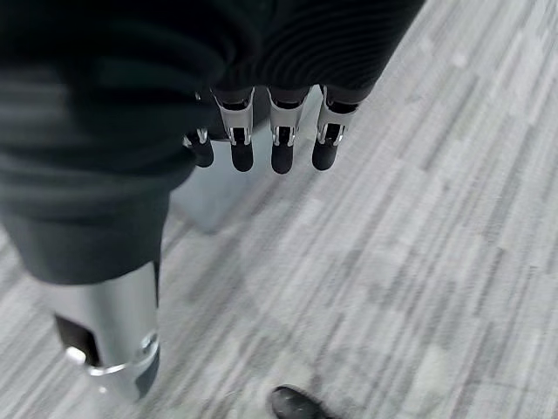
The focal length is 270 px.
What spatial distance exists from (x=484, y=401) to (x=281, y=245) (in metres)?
0.504

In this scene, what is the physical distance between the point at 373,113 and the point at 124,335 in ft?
2.807

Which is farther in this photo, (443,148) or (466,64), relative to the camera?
(466,64)

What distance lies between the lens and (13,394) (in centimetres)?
54.3

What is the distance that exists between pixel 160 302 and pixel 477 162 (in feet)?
2.802

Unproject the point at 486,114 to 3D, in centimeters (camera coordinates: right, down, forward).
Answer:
(61.4, -30.0, 76.3)

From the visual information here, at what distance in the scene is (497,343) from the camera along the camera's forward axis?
565 millimetres

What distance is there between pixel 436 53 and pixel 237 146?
100.0 cm

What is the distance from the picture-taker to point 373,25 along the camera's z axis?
0.061 meters

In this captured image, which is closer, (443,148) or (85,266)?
(85,266)

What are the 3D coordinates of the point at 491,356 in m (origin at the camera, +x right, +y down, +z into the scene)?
(0.461, 0.274, 0.557)

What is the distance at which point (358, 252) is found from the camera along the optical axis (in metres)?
0.642

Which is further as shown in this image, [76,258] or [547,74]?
[547,74]

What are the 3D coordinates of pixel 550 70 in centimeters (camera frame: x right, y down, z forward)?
(86.3, -46.0, 80.7)

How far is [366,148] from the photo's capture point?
0.739 m

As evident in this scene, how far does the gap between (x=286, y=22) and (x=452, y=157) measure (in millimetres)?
832

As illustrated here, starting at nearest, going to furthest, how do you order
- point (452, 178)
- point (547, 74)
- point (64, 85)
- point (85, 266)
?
point (64, 85) → point (85, 266) → point (452, 178) → point (547, 74)

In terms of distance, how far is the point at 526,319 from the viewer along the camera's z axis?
57.8cm

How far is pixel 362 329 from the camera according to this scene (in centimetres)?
58.3

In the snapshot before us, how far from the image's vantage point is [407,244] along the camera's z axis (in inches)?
25.38

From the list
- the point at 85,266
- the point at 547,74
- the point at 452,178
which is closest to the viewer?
the point at 85,266

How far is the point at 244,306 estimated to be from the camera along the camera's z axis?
60.3cm

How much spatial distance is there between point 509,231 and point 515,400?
1.175 feet
